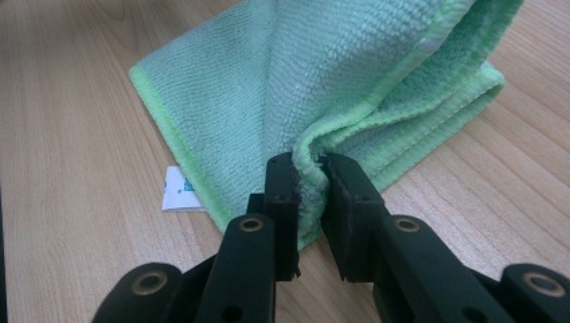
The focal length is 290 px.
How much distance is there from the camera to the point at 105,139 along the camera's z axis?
0.16m

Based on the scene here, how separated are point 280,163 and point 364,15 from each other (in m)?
0.05

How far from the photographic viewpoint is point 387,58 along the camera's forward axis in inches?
3.09

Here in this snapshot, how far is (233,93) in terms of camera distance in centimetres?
13.1

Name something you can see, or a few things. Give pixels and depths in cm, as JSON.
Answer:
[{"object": "cloth", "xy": [323, 74], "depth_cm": 8.5}, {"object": "white label", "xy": [178, 193], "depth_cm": 13.3}]

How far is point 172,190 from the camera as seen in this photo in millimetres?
134

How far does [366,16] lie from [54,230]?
0.532 ft

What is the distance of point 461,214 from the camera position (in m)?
0.10

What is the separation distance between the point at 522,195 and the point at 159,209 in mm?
143

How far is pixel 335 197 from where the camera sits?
0.272ft

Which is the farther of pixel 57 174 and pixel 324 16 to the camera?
pixel 57 174

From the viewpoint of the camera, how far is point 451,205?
10.6 centimetres

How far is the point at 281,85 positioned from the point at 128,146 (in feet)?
0.32

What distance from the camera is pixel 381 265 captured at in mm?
68

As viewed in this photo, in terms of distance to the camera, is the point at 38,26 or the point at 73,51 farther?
the point at 38,26

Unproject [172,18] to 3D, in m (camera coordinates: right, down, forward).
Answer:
(-0.074, -0.095, 0.192)

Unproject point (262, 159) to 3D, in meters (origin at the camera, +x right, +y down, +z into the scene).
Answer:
(-0.008, -0.001, 0.107)

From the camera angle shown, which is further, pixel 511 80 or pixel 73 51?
pixel 73 51
